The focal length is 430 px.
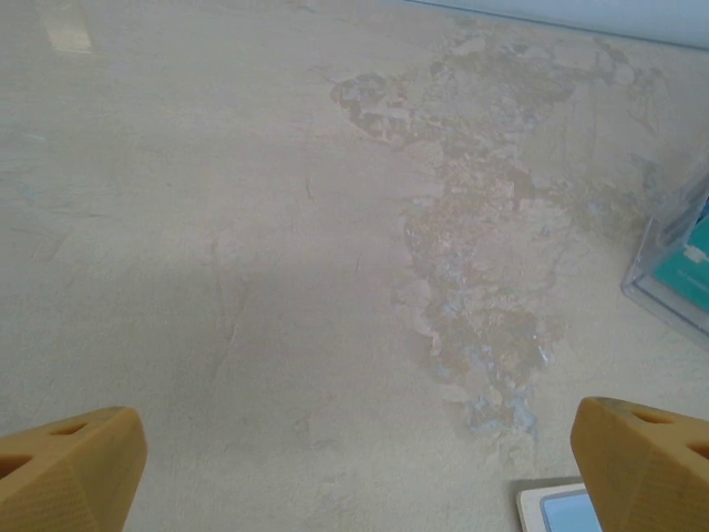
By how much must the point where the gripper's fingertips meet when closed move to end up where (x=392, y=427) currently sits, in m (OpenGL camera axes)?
(0.021, -0.051, -0.131)

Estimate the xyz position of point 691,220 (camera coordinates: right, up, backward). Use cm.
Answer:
(23.2, 2.9, -29.0)

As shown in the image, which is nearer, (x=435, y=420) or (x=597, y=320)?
(x=435, y=420)

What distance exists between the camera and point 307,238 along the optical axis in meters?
0.271

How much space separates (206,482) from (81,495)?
13.4 cm

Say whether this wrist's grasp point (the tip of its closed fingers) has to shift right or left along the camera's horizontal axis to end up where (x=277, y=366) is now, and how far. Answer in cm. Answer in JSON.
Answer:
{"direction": "left", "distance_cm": 3.9}

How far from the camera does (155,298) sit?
0.762 ft

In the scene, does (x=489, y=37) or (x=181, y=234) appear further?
(x=489, y=37)

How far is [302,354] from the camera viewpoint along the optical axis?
234 millimetres

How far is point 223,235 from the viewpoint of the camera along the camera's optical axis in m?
0.260

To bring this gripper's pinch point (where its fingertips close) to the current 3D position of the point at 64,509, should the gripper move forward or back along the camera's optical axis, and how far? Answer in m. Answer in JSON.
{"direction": "back", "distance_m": 0.022}

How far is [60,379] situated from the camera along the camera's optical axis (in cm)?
20.3

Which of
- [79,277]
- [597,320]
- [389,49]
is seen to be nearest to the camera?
[79,277]

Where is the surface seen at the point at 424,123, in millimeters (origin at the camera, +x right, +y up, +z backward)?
(61, 113, -349)

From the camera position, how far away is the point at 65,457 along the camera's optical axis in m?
0.072

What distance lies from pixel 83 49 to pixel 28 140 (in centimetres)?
9.4

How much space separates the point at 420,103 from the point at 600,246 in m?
0.182

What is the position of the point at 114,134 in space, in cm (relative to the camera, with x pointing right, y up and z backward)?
(-15.4, 8.4, -28.0)

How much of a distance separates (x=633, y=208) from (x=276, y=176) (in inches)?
11.35

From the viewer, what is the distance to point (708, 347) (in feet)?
0.966

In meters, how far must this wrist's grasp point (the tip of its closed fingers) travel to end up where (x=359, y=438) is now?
0.136

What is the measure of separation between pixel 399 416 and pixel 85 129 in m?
0.264

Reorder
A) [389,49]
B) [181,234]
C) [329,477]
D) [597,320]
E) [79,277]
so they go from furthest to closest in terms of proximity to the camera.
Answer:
1. [389,49]
2. [597,320]
3. [181,234]
4. [79,277]
5. [329,477]

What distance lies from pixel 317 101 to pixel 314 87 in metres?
0.017

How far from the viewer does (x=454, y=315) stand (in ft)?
0.871

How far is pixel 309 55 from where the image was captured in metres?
0.363

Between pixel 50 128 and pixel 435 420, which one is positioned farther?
pixel 50 128
